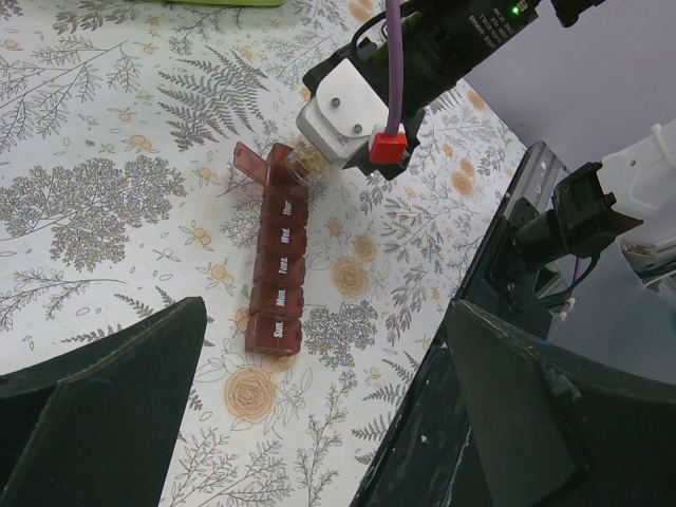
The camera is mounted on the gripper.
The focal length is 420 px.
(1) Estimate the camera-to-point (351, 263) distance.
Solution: 40.9 cm
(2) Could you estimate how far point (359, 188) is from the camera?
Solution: 45.8 cm
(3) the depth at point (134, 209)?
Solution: 32.1 cm
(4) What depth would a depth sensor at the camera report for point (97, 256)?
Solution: 29.3 cm
